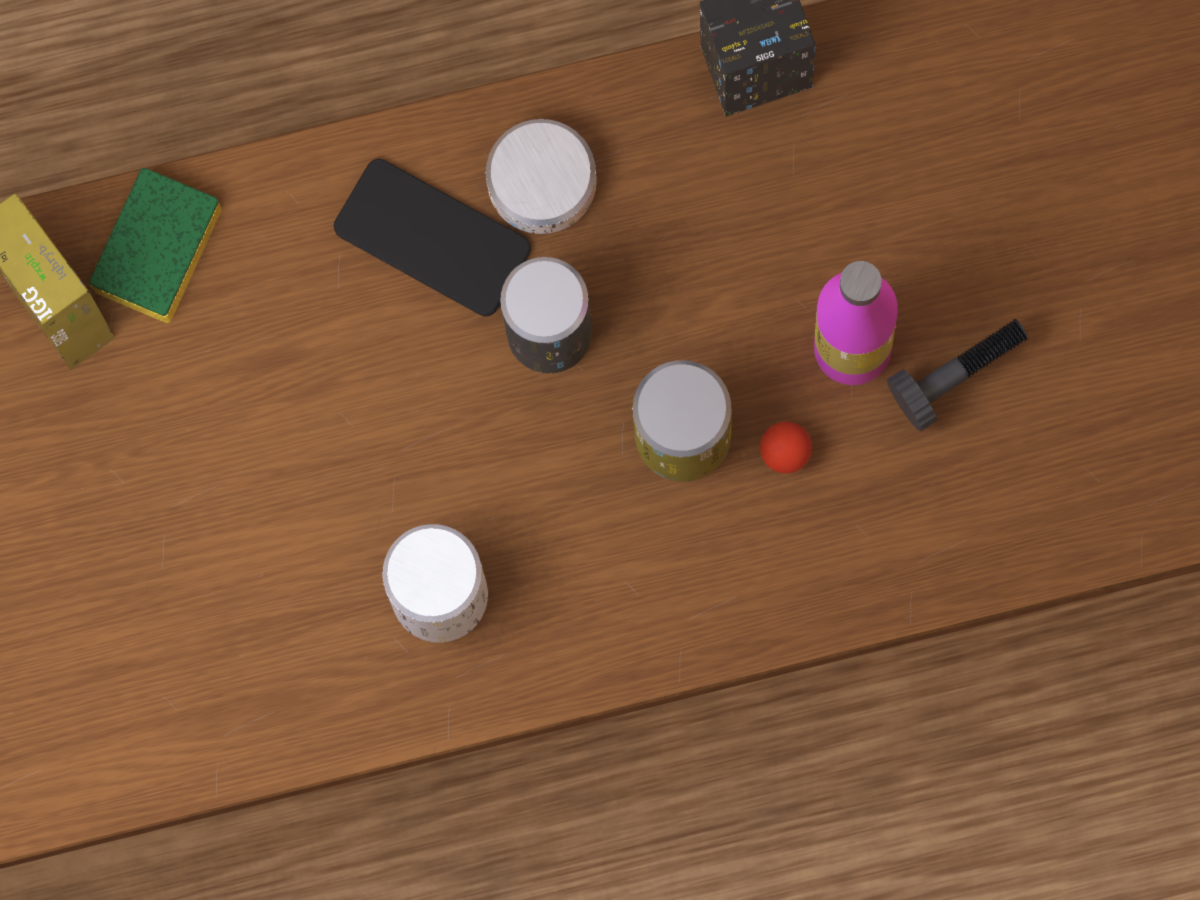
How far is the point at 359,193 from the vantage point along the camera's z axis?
3920mm

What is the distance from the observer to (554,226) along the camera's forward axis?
3.896 meters

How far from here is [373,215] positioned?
3917 millimetres

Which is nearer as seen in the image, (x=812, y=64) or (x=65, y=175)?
(x=812, y=64)

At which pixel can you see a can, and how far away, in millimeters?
(541, 176), 3892 millimeters

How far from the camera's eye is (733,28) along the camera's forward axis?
3.815m

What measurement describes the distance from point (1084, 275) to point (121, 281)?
29.28 inches

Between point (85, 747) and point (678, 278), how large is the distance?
582 mm

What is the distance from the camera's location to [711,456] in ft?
12.505

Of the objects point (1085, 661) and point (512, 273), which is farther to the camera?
point (1085, 661)

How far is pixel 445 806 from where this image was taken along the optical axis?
15.102ft

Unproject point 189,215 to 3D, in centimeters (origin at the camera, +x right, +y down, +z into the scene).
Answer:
(-31.7, -18.1, 389.5)

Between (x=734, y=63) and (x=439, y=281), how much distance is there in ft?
0.964

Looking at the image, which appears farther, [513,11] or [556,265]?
[513,11]

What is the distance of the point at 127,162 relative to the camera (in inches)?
186.00

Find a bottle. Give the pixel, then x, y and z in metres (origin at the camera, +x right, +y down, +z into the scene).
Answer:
(855, 325), at (0.189, -0.092, 3.728)

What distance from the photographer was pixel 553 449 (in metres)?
3.887

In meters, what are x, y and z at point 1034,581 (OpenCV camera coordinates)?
(0.332, 0.101, 3.859)

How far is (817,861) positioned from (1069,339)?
84.7 centimetres
